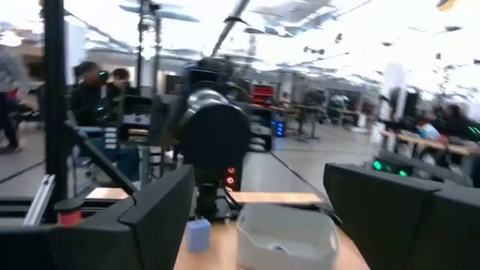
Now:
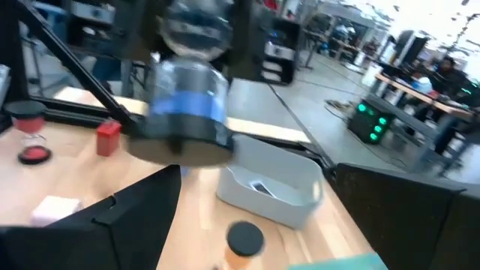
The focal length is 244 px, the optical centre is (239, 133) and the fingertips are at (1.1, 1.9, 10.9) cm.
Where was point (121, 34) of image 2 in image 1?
[155, 131]
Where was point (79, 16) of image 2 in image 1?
[126, 123]
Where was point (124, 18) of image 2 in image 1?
[157, 122]
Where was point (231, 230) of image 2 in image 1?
out of view
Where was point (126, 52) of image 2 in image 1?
[158, 142]
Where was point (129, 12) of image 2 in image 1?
[162, 118]
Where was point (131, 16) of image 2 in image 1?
[163, 120]
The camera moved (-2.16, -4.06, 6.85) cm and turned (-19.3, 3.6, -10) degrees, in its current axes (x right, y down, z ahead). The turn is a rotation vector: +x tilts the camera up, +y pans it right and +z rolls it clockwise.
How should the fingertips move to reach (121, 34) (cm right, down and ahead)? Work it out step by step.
Match in image 1: (155, 131)
Lens distortion: small, but the point shifts too little to triangulate reliably
Depth: about 17.0 cm
Right of the camera = (x - centre x) * depth / focal length = (121 - 239) * 17.0 / 244 = -8.2 cm
Down from the camera = (y - centre y) * depth / focal length = (34 - 133) * 17.0 / 244 = -6.9 cm
From the fingertips = (right, down, depth) - fingertips = (-8.2, -6.9, 17.0) - (1.1, 1.9, 10.9) = (-9.3, -8.8, 6.1) cm
Between the fingers? no
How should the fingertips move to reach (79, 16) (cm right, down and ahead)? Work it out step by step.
Match in image 1: (126, 123)
Lens distortion: small, but the point shifts too little to triangulate reliably
Depth: about 17.5 cm
Right of the camera: about -11.6 cm
Down from the camera: about -8.5 cm
From the fingertips = (right, down, depth) - fingertips = (-11.6, -8.5, 17.5) - (1.1, 1.9, 10.9) = (-12.7, -10.4, 6.6) cm
Between the fingers? no
